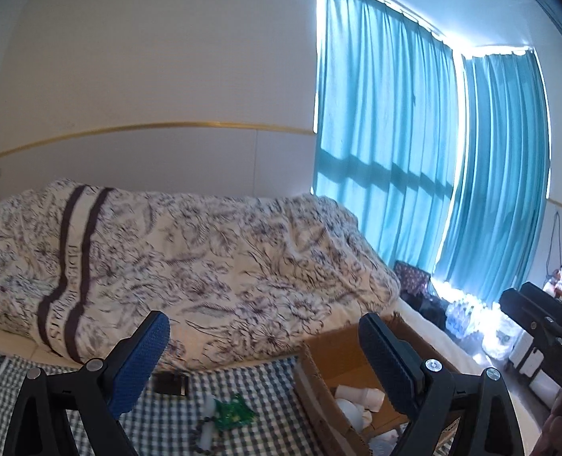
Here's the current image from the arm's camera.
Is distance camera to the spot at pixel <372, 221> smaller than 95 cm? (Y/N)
N

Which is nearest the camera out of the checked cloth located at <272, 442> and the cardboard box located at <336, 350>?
checked cloth

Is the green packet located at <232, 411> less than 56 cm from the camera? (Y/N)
Y

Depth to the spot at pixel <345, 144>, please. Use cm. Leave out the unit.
144

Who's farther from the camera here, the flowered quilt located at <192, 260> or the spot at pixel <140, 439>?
flowered quilt located at <192, 260>

